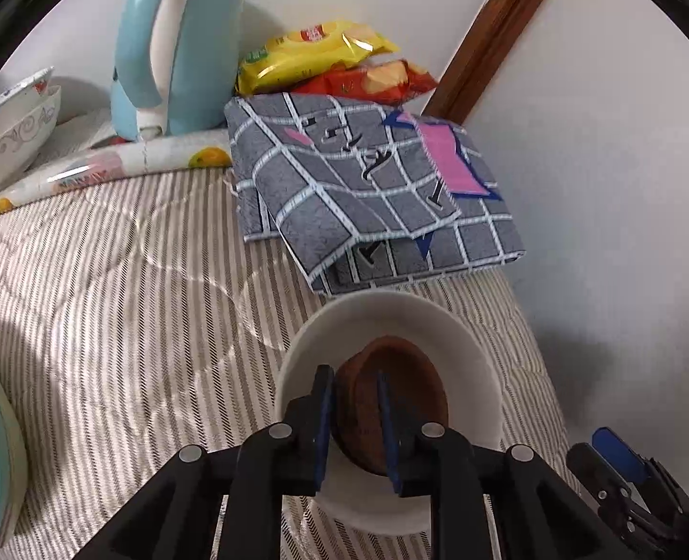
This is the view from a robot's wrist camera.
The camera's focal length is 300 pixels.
**Question:** How far are the point at column 226, row 112 and the point at column 297, row 145 from each other (mm)?
**Answer:** About 77 millimeters.

**Question:** How far are the point at column 187, row 406 and the point at column 281, row 403 from each other (mm)?
**Answer:** About 78 millimeters.

**Question:** How far are the point at column 150, row 158 and the point at column 539, row 187 from each other (mm)?
**Answer:** About 471 millimeters.

**Question:** Roughly how much farther back than the point at column 297, row 145 is the point at column 539, row 187 (mm)?
**Answer:** About 148 millimeters.

**Question:** Estimate the camera's range to the point at column 150, row 158. [mm]
**Answer:** About 198 millimeters.

**Question:** Find the depth of the point at column 281, row 403. [mm]
**Answer:** About 106 millimeters.

**Question:** What's the z-distance of the point at column 179, row 400 from the camera (mm)?
**Answer:** About 140 millimeters.

